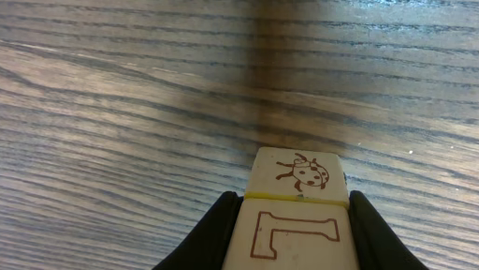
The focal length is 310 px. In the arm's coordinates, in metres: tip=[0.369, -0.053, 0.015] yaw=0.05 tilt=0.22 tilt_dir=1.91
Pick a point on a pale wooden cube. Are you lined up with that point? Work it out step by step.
Pale wooden cube: pixel (293, 235)
Where the gripper would land: (286, 176)
Error right in the image ≈ 0.003 m
Error up in the image ≈ 0.006 m (as if seen from straight overhead; perspective puts the point's pixel below the landing spot)
Image right, in the arm's axes = (cos(yaw), sin(yaw)) = (cos(0.05), sin(0.05)) = (0.999, 0.050)
Image up, in the arm's axes = (-sin(yaw), cos(yaw)) = (-0.050, 0.999)
Move = error right × image right + error up × image up = 0.003 × (0.999, 0.050) + 0.006 × (-0.050, 0.999) = (0.003, 0.006) m
Goal = tip + move = (0.369, -0.053) + (0.003, 0.006) = (0.372, -0.047) m
Distance to move = √(0.003² + 0.006²) = 0.007 m
Lined up (within 0.02 m)? 0.007 < 0.02, so yes
